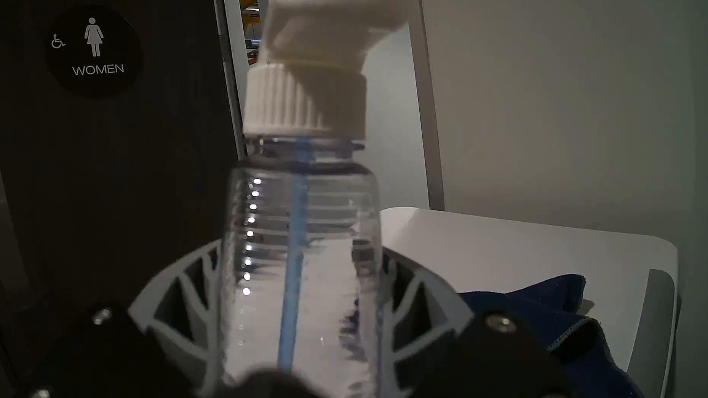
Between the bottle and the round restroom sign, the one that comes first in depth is the bottle.
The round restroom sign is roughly 11.5 in across.
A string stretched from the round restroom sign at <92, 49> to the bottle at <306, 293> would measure 50.0 in.
